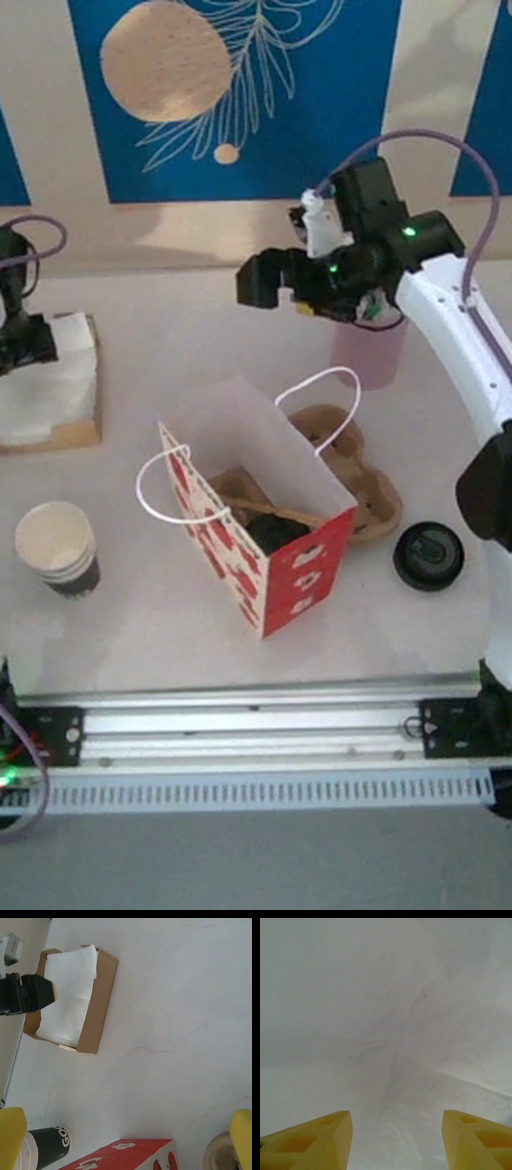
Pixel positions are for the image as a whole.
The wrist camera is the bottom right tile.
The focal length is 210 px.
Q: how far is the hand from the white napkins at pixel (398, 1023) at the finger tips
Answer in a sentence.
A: I'd put it at 6.3 centimeters.
